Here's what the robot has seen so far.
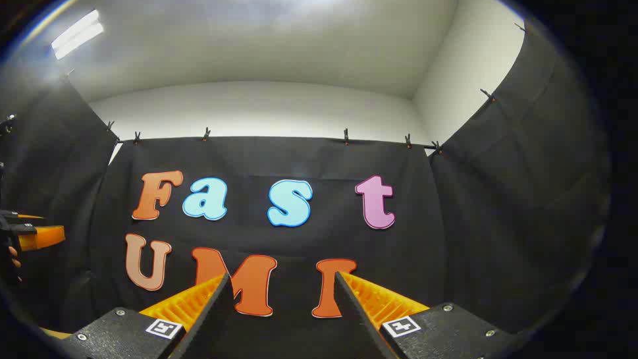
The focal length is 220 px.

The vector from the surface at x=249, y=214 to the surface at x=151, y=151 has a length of 674 millimetres.
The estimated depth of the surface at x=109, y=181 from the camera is 697 millimetres.
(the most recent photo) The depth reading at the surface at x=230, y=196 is 889 millimetres.
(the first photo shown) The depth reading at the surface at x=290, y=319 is 662 millimetres.
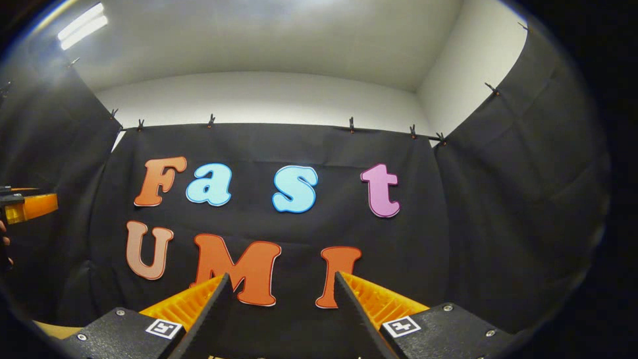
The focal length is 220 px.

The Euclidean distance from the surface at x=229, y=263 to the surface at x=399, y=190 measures 816 millimetres.
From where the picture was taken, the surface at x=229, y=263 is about 718 millimetres away.
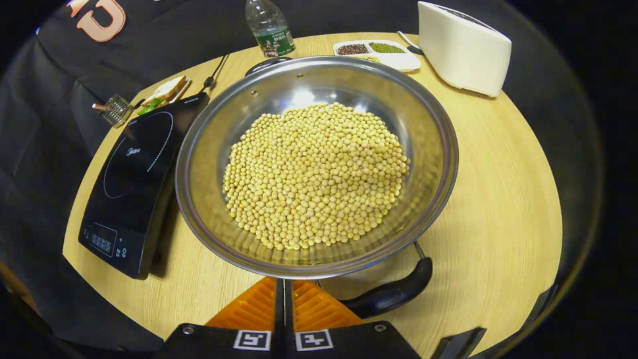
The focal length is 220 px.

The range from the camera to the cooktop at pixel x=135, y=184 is 240 millimetres.
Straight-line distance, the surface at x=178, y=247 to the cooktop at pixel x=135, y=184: 133 millimetres.
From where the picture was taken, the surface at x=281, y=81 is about 246 millimetres away.
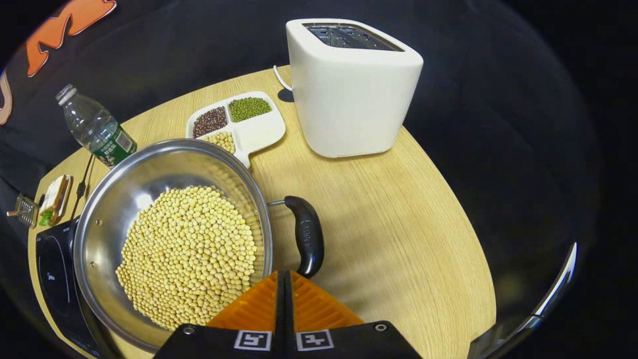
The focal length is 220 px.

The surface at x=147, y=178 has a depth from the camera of 207 millimetres.
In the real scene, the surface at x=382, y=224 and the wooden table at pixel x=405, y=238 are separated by 32 millimetres, point to point.
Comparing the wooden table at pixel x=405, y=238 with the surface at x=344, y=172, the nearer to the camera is the wooden table at pixel x=405, y=238.
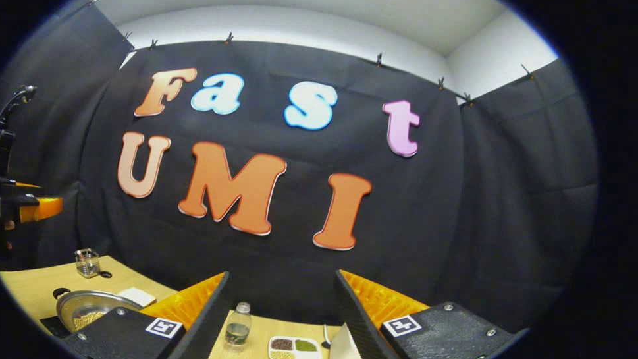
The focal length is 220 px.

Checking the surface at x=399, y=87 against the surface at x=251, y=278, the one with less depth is the surface at x=251, y=278.
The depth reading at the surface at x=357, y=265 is 756 millimetres.
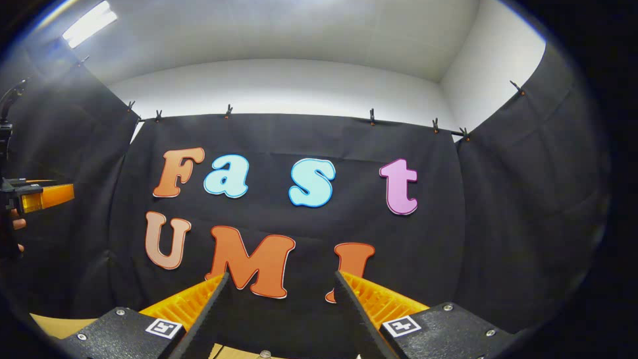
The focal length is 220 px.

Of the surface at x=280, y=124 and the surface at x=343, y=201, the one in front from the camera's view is the surface at x=343, y=201.
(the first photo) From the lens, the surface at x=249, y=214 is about 862 millimetres away.
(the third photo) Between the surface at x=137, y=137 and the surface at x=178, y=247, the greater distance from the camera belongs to the surface at x=137, y=137.
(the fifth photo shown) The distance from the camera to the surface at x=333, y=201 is 768 millimetres.
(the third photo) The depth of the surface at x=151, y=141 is 283 millimetres.
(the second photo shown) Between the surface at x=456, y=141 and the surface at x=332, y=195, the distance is 835 millimetres.
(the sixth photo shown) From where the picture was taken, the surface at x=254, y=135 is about 999 millimetres away.
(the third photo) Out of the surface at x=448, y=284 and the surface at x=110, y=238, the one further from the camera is the surface at x=110, y=238.
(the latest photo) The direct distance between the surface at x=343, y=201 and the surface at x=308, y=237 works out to 213 millimetres.
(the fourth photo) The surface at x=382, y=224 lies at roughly 227 millimetres from the camera.
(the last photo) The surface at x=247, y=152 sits 957 millimetres from the camera.
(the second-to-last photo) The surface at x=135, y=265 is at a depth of 621 millimetres.
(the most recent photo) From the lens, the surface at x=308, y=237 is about 813 millimetres away.
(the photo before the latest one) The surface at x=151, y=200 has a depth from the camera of 669 millimetres.
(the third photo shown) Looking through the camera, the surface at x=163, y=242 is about 231 millimetres away.
